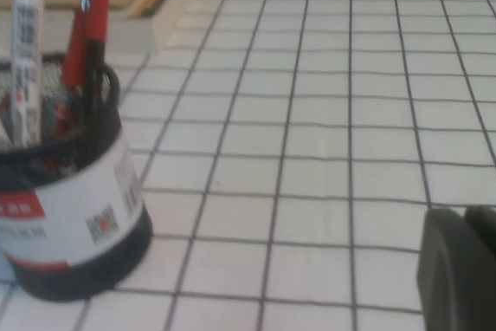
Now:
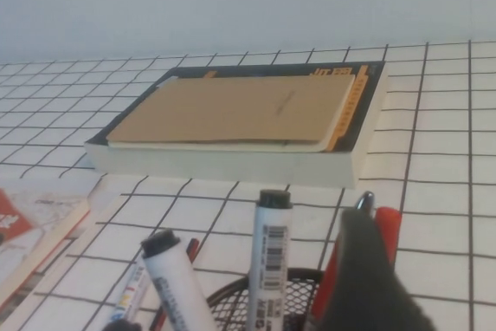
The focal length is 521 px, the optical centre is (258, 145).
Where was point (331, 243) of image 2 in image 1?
[129, 89]
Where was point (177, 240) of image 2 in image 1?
out of view
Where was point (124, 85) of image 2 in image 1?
out of view
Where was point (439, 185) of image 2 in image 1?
[225, 50]
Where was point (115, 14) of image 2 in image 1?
out of view
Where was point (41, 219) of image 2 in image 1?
out of view
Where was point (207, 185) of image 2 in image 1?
hidden
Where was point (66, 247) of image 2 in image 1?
out of view
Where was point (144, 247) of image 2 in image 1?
out of view
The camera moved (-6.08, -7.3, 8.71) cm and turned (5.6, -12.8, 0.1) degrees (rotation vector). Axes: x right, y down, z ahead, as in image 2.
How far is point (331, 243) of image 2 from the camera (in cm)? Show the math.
Match in image 1: (129, 89)
Lens distortion: small
Without the rotation = (129, 89) rotated by (-5.6, 12.8, -0.1) degrees = (248, 141)
Parallax in y = 141 - 243 = -102 px
Pixels from centre = 141 - 145 = -4 px
Depth = (focal length * move down - pixels from centre * move ahead) / parallax = (521 * (-7.3) - (-4) * 8.71) / (-102) = (-3803.3 - (-34.84)) / (-102) = -3768.46 / (-102) = 36.9 cm
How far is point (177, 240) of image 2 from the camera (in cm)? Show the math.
Match in image 1: out of view, so can't triangulate
Depth: about 19.6 cm
